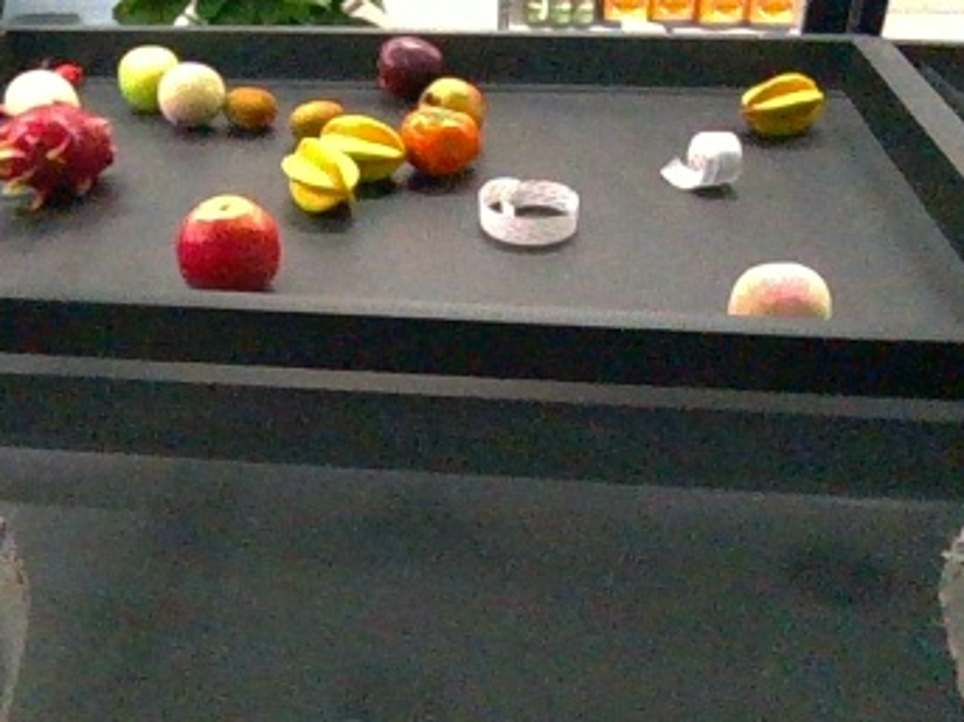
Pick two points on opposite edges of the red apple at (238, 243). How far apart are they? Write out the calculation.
Real size ≈ 9.0 cm
Edges: (178, 243), (279, 243)
Size in the image = 279 - 178 = 101 px
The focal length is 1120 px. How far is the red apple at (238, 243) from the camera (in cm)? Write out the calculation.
Depth = focal length × real size / size in the image = 1120 × 9.0 / 101 = 99.8 cm
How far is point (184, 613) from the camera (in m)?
0.679
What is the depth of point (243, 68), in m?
1.502
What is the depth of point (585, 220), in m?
1.113
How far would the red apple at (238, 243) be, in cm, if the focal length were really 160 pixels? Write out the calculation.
Depth = focal length × real size / size in the image = 160 × 9.0 / 101 = 14.3 cm
